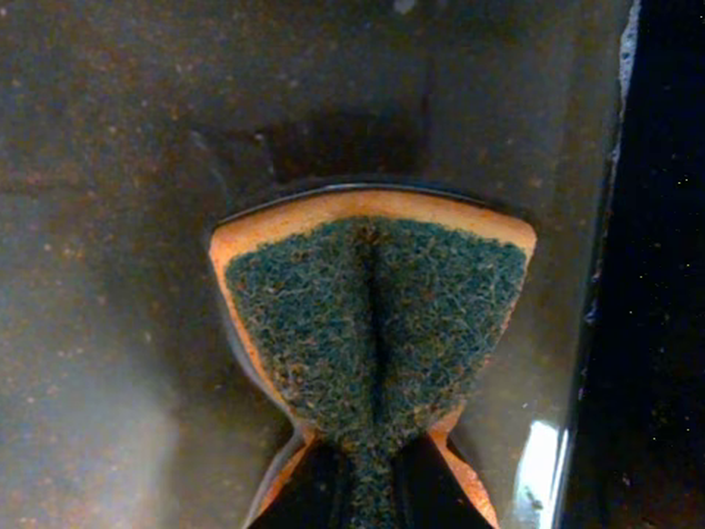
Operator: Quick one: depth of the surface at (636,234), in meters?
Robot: 0.090 m
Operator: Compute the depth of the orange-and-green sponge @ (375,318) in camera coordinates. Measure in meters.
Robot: 0.087 m
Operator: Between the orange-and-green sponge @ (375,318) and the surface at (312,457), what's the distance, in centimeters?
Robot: 2.7 cm
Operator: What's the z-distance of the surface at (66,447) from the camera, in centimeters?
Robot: 10.4 cm
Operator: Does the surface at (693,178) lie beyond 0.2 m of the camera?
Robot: No
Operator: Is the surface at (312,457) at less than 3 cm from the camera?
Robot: No
